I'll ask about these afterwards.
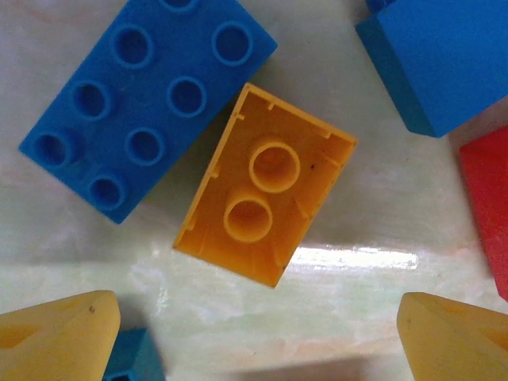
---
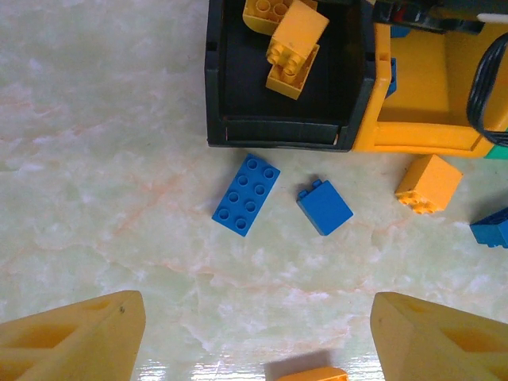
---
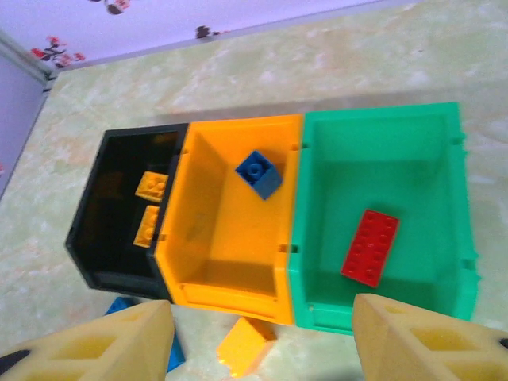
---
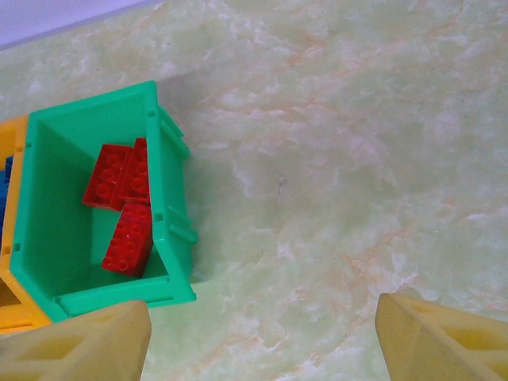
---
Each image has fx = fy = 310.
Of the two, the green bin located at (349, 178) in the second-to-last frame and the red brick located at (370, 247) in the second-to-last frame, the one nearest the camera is the red brick.
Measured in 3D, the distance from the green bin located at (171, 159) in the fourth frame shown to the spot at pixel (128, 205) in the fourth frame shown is 0.060 m.
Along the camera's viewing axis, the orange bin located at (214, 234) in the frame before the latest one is 0.349 m out.
